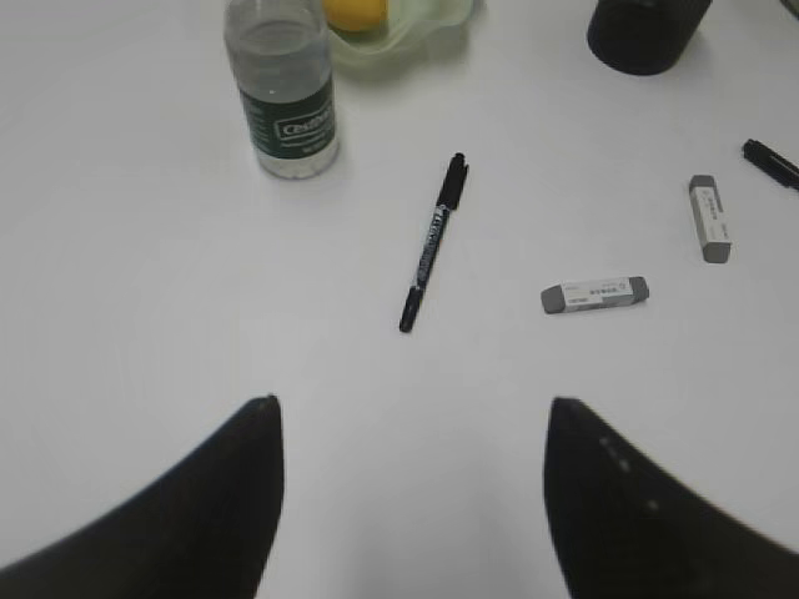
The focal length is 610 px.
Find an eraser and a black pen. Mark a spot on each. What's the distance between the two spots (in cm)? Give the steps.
Eraser: at (705, 200), depth ≈ 42.3 cm
Black pen: at (447, 202), depth ≈ 41.4 cm
Difference in the image plane ≈ 17.7 cm
Depth difference = 42.3 - 41.4 = 0.9 cm
Total distance = sqrt(difference in the image plane^2 + depth difference^2) = sqrt(17.7^2 + 0.9^2) = 17.7 cm
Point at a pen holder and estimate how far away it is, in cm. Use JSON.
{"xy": [637, 36], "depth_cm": 46.7}
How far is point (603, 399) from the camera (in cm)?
36.2
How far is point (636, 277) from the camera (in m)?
0.391
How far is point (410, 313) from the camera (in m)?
0.376
